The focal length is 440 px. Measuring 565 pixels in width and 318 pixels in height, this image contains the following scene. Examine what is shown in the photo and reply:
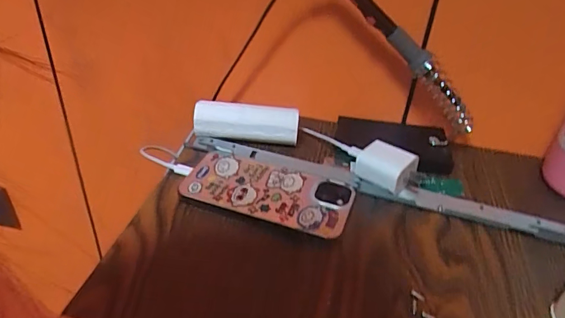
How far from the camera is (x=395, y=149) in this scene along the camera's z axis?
1.269 ft

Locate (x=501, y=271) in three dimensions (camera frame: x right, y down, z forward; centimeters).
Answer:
(16.7, 8.5, 33.2)

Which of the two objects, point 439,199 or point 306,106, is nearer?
point 439,199

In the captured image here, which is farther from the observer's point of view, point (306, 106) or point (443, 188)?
point (306, 106)

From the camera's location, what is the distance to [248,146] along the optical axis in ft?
1.428

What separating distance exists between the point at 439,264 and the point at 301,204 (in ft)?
0.381

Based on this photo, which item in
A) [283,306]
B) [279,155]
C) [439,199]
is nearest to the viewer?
[283,306]

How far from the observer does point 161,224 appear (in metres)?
0.354

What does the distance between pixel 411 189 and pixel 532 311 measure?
12.9 cm

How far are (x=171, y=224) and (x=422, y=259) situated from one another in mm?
200

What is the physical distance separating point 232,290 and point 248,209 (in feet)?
0.241

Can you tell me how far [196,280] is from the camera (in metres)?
0.311

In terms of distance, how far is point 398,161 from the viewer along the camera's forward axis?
374 millimetres

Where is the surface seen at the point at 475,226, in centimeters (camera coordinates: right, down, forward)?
(16.2, 5.7, 36.6)

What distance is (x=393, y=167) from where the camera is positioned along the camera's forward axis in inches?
14.57

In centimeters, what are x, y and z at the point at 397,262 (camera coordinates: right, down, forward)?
(8.7, 7.9, 33.1)

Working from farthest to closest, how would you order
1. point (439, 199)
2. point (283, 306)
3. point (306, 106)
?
1. point (306, 106)
2. point (439, 199)
3. point (283, 306)

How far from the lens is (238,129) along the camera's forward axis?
429 millimetres

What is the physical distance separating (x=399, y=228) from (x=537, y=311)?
4.35 inches

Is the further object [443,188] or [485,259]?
[443,188]

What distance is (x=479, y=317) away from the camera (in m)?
0.298

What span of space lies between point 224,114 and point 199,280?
172 millimetres

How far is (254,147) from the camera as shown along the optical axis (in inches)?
17.26
